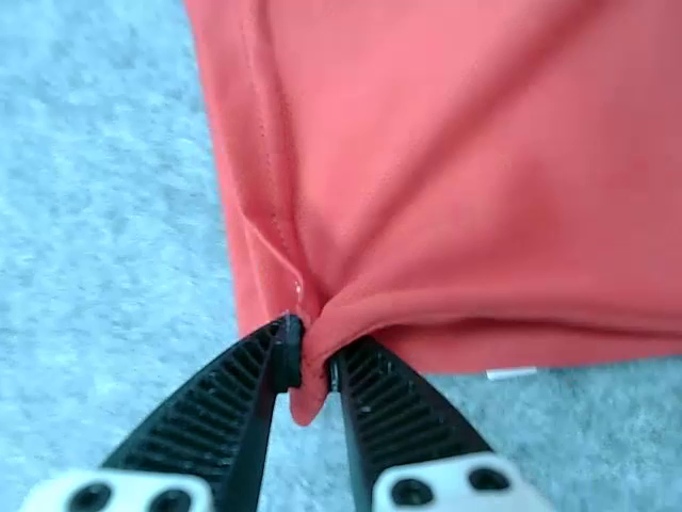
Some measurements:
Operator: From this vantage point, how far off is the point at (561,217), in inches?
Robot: Around 5.0 in
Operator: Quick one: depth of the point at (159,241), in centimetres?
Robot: Around 15.2 cm
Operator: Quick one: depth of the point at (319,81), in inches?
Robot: Around 5.1 in
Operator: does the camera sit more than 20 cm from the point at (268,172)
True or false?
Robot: False
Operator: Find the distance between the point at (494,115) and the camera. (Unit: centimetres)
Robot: Around 12.4 cm
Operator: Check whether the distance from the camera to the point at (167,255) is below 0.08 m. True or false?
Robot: False
